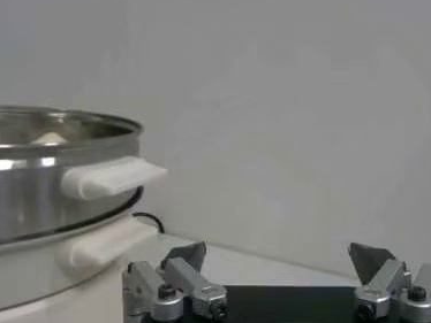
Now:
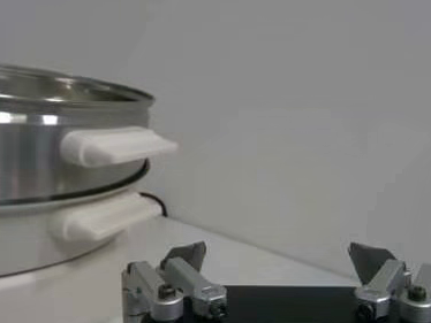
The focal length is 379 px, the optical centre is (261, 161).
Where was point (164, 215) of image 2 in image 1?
[161, 232]
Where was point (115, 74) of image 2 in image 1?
[104, 100]
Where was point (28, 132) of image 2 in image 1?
[29, 175]
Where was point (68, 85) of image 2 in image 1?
[60, 119]
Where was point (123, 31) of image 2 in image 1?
[108, 59]
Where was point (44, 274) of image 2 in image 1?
[55, 300]
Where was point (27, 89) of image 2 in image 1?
[21, 126]
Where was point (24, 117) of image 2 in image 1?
[25, 162]
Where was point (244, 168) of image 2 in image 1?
[236, 179]
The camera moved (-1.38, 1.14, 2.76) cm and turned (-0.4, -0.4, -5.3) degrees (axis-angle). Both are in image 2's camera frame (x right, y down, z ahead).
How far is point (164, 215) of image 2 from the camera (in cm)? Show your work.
Match in image 1: (161, 232)
Lens distortion: small
With the camera's turn undone = (161, 232) rotated by (0.4, 0.4, 5.3) degrees = (158, 220)
Disparity in x = 158 - 164 = -6 px, too small to triangulate
Estimated depth ~ 65.9 cm
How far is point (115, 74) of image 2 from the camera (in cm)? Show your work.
Match in image 1: (104, 100)
Lens distortion: small
With the camera's turn undone = (104, 100) rotated by (0.4, 0.4, 5.3) degrees = (113, 83)
Disparity in y = 83 - 74 = 9 px, too small to triangulate
Estimated depth ~ 66.1 cm
